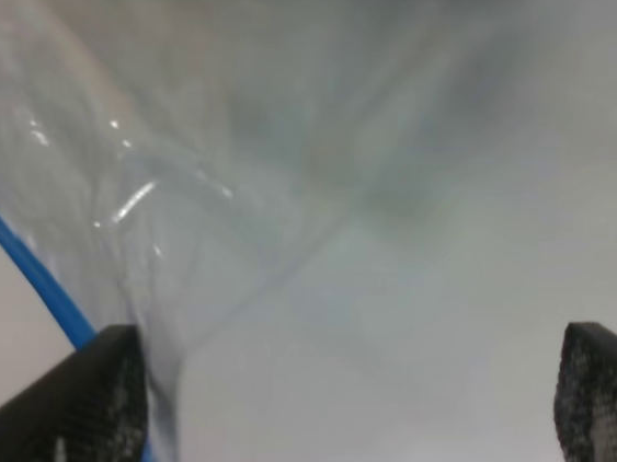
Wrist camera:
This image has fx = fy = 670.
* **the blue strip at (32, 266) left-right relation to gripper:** left
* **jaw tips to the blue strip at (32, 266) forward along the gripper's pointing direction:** 112 millimetres
